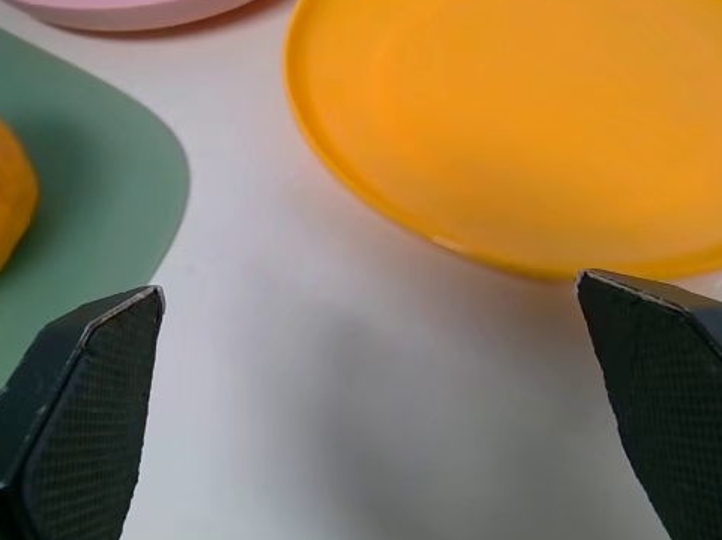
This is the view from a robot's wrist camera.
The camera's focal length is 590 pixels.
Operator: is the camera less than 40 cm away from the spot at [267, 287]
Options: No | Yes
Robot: Yes
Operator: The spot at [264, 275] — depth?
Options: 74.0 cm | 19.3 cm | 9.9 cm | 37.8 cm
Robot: 19.3 cm
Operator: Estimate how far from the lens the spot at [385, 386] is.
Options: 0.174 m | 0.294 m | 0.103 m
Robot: 0.174 m
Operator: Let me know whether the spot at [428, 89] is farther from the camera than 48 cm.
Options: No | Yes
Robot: No
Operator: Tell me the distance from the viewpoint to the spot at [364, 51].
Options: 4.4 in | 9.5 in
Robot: 9.5 in
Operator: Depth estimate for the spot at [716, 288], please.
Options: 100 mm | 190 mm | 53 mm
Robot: 190 mm
